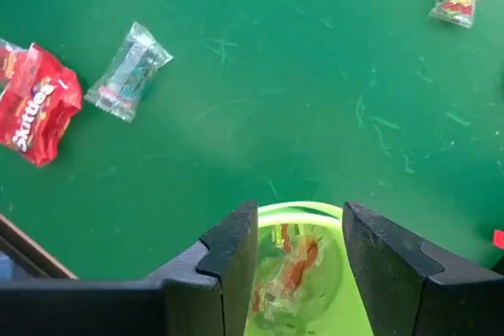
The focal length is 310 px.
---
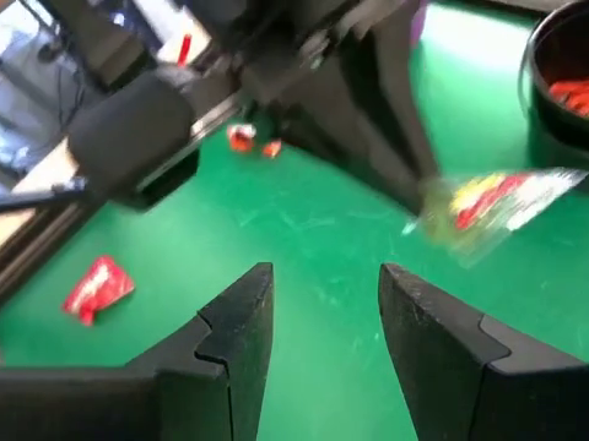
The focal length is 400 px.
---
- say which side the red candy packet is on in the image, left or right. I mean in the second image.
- Left.
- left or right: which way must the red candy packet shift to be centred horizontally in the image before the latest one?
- Right.
